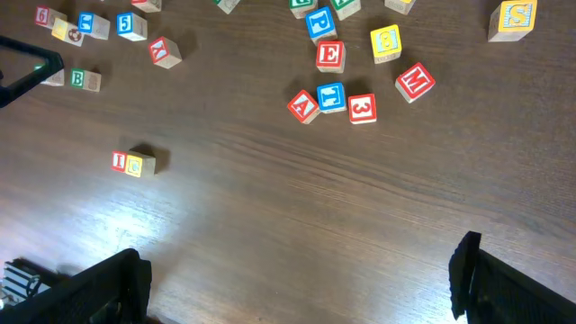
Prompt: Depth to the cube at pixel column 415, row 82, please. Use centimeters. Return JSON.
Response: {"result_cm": 32.4}

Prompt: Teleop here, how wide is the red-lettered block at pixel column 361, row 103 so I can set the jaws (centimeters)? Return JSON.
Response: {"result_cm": 3.0}

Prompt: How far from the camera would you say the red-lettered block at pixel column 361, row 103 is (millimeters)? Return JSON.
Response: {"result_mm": 343}

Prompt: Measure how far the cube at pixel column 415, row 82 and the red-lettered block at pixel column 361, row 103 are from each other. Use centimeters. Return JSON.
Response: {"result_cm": 6.2}

